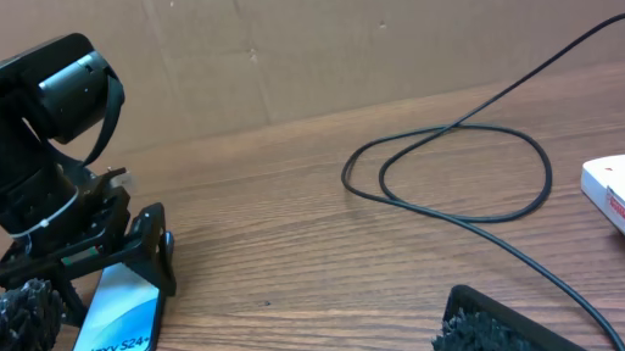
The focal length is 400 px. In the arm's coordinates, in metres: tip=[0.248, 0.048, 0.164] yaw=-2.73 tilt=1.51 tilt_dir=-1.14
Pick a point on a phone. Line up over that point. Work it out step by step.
Phone: at (116, 343)
Going straight down, the gripper lands: below the picture
Offset right in the picture ≈ -0.170 m
Offset up in the picture ≈ 0.145 m
Picture right, in the arm's axes = (cos(yaw), sin(yaw)) = (cos(-2.73), sin(-2.73)) = (-0.916, -0.400)
Picture up, in the arm's axes = (-sin(yaw), cos(yaw)) = (0.400, -0.916)
Move = offset right × picture right + offset up × picture up = -0.170 × (-0.916, -0.400) + 0.145 × (0.400, -0.916) = (0.214, -0.065) m
New position = tip + move = (0.248, 0.048) + (0.214, -0.065) = (0.462, -0.017) m
Length of the move = √(0.214² + (-0.065)²) = 0.224 m
Lined up already (within 0.02 m)? 0.224 ≥ 0.02, so no
